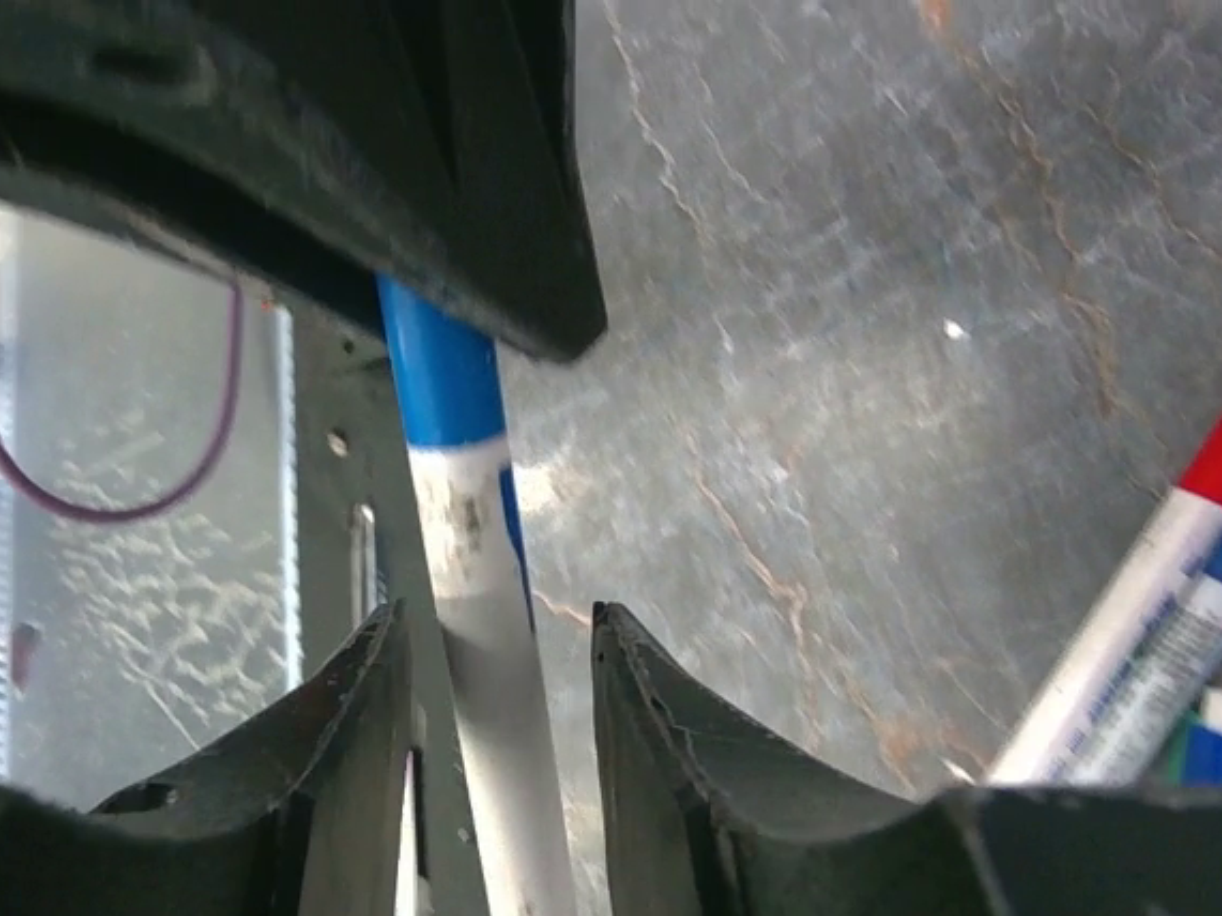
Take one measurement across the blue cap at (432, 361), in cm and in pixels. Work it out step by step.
True span ≈ 1.4 cm
Edge pixels: (392, 368), (496, 351)
Span in the image = sqrt((496 - 392)^2 + (368 - 351)^2) = 105 px
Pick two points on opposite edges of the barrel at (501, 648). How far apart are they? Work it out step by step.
True span ≈ 1.3 cm
Edge pixels: (448, 658), (536, 643)
Span in the image = sqrt((536 - 448)^2 + (658 - 643)^2) = 89 px
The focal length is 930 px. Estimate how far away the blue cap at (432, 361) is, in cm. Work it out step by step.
Distance from the camera = focal length * true span / span in the image = 930 * 1.4 / 105 = 12.4 cm
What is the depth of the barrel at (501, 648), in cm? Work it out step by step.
Distance from the camera = focal length * true span / span in the image = 930 * 1.3 / 89 = 13.6 cm
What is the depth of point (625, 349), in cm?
30.2
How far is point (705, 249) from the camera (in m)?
0.285
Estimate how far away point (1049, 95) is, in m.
0.222
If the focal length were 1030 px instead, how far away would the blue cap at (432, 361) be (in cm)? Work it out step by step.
Distance from the camera = focal length * true span / span in the image = 1030 * 1.4 / 105 = 13.7 cm
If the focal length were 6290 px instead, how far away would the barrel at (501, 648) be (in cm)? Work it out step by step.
Distance from the camera = focal length * true span / span in the image = 6290 * 1.3 / 89 = 91.9 cm
